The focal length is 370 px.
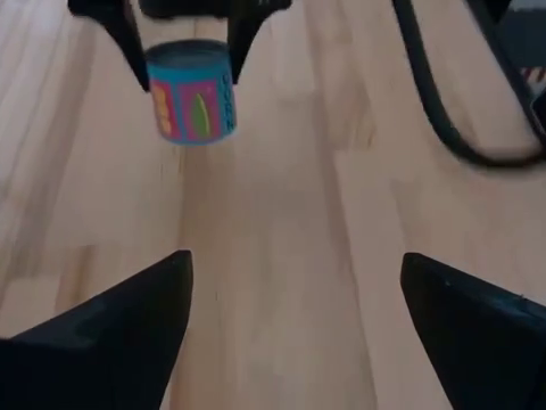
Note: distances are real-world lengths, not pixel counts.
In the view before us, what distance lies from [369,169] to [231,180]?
125 millimetres

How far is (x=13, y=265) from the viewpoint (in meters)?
0.293

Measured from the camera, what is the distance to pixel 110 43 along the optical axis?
0.430m

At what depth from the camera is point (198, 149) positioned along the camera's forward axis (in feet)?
1.147

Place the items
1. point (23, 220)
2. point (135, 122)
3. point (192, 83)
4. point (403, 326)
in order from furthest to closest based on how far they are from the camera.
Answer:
point (135, 122), point (23, 220), point (403, 326), point (192, 83)

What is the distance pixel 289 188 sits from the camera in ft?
1.072

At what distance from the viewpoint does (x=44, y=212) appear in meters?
0.318

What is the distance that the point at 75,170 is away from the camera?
13.39 inches

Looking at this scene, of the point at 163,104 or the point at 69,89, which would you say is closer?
the point at 163,104

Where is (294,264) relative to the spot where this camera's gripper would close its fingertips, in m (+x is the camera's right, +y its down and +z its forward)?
(0.007, 0.027, 0.182)

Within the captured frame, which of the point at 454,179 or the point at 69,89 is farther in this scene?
the point at 69,89

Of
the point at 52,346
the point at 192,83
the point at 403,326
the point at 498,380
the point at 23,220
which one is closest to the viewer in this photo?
the point at 52,346

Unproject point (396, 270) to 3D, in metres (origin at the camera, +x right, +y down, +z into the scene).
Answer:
(0.097, 0.051, 0.288)

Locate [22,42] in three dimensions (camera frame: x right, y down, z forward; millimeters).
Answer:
(-299, -194, 435)

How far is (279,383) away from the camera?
249 millimetres

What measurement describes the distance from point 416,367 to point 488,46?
36.7 centimetres

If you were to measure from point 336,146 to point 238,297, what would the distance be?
16.8 cm

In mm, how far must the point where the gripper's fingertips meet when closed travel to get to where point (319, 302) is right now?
177

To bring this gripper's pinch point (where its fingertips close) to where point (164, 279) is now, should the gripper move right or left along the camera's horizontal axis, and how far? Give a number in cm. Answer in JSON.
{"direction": "left", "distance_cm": 3.4}

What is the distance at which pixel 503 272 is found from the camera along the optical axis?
286mm

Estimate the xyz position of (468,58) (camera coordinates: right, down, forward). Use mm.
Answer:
(217, -162, 408)

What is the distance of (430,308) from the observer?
0.301 feet

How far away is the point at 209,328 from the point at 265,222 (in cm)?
9.5

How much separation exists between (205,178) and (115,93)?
0.499 feet

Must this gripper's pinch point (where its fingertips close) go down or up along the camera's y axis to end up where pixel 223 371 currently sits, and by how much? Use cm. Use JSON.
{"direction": "down", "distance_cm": 9.5}

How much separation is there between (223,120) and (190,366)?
0.576ft
